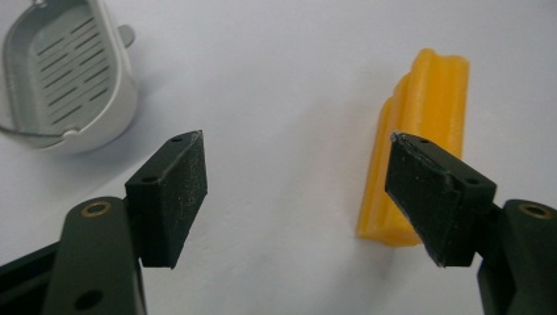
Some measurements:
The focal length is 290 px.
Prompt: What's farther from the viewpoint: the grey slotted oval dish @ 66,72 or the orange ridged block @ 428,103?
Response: the grey slotted oval dish

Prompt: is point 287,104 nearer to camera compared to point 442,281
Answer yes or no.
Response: no

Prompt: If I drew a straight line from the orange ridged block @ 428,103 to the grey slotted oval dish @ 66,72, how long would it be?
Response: approximately 9.6 inches

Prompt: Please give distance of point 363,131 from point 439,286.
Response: approximately 4.6 inches

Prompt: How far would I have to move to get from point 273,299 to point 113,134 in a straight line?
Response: approximately 6.1 inches

